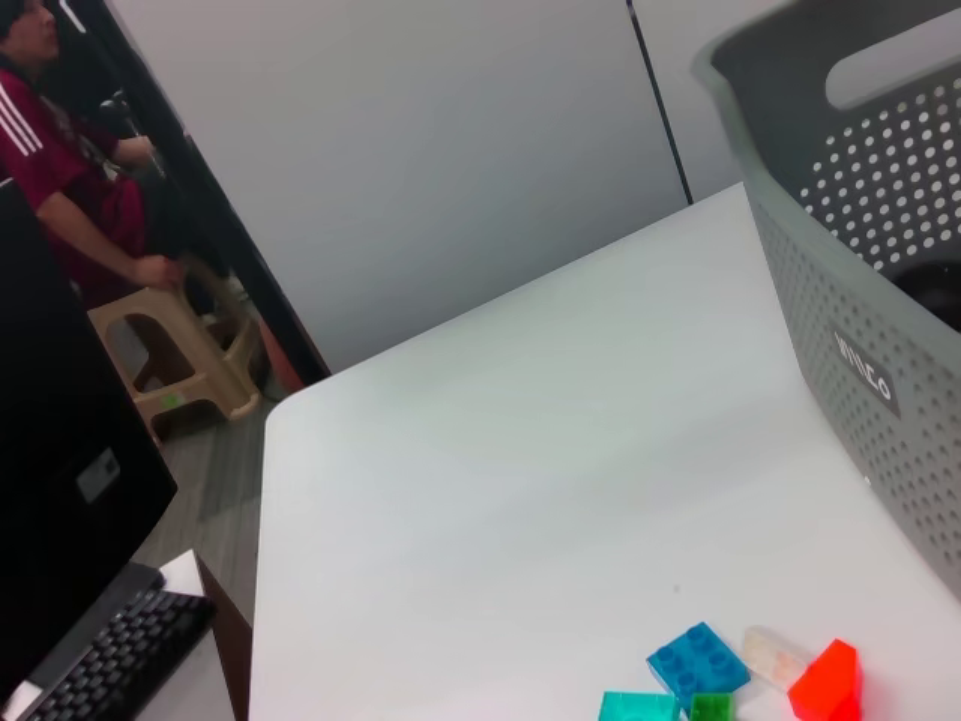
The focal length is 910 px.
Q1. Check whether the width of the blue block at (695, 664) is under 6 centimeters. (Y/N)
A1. Y.

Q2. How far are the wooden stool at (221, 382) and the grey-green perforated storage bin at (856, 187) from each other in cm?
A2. About 234.6 centimeters apart.

